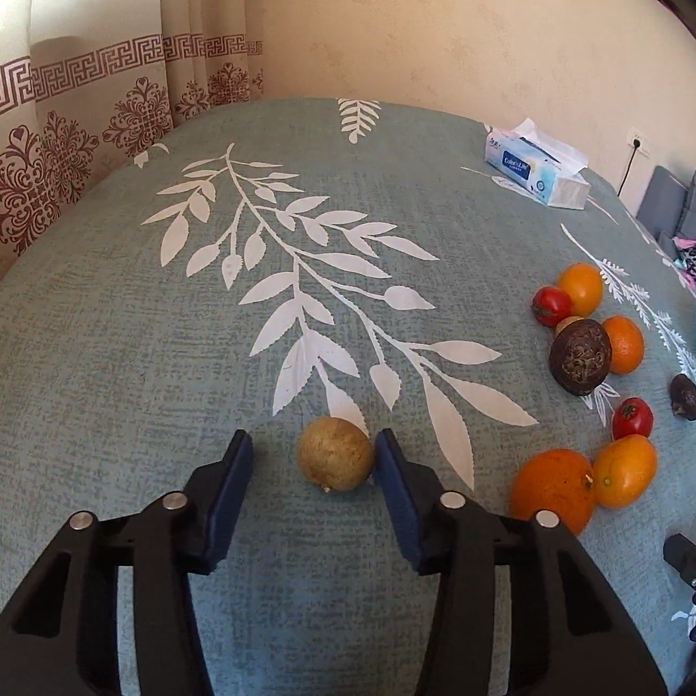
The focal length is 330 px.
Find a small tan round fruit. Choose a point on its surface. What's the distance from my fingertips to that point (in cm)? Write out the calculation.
Where the fingertips would meet: pixel (313, 439), depth ≈ 13.1 cm
Small tan round fruit: pixel (333, 455), depth ≈ 10.2 cm
Forward = object depth - fingertip depth = 10.2 - 13.1 = -2.9 cm
Right of the fingertips ≈ 0.7 cm
Down from the fingertips ≈ -0.2 cm
Distance = sqrt(forward^2 + right^2 + down^2) = sqrt((-2.9)^2 + 0.7^2 + (-0.2)^2) = 3.0 cm
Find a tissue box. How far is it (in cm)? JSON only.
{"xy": [511, 153], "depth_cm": 29.1}
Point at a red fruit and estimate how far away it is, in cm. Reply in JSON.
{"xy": [550, 305], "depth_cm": 15.8}
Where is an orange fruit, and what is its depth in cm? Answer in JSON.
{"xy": [556, 479], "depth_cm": 8.7}
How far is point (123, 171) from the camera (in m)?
0.270
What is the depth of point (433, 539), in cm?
6.7
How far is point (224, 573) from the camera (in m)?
0.093
